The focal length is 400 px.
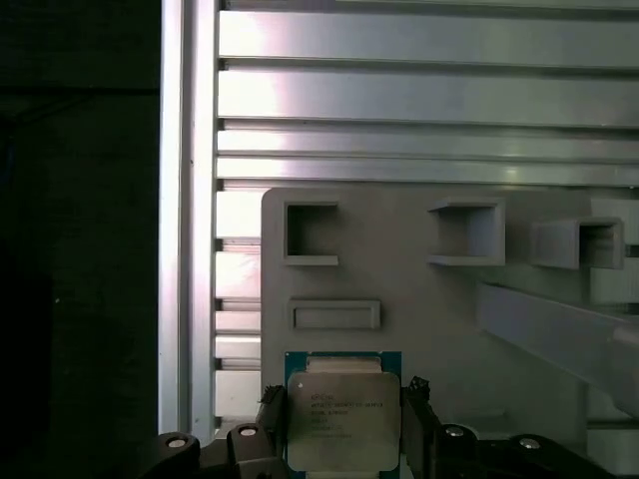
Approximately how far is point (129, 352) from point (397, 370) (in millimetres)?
1113

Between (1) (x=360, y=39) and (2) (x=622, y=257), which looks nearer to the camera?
(2) (x=622, y=257)

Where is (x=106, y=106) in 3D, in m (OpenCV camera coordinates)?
(-0.585, -0.383, 1.083)

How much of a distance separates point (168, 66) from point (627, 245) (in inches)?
13.09

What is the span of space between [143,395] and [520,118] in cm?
115.7

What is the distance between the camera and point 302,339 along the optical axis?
0.839 feet

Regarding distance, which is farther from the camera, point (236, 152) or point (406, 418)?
point (236, 152)

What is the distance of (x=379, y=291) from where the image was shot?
0.844 feet

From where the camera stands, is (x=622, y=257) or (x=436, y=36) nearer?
(x=622, y=257)

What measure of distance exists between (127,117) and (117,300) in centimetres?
50.9

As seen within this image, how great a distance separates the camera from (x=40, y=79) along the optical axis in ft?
3.55

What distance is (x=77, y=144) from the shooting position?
1085 millimetres

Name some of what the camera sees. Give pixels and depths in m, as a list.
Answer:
- cpu (341, 414): 0.148 m

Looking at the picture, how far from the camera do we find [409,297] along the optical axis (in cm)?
25.8

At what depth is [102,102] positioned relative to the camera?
1.08m

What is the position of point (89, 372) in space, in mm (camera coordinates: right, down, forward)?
(-638, 357, 1092)

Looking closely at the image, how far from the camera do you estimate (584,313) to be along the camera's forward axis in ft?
0.51

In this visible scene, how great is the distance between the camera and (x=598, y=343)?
0.469ft
